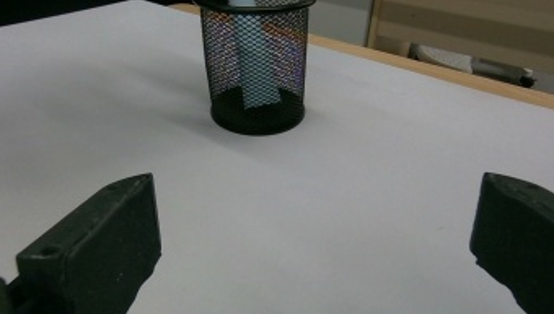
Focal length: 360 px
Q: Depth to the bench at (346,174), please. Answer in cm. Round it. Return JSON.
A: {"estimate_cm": 25}
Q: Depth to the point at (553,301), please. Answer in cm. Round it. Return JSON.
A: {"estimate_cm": 7}
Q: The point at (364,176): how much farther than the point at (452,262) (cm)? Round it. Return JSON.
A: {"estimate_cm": 6}
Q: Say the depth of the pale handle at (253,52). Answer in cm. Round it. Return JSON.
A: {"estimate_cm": 26}
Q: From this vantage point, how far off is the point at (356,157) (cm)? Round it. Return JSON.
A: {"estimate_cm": 27}
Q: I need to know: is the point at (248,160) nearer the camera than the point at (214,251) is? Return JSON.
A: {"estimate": false}
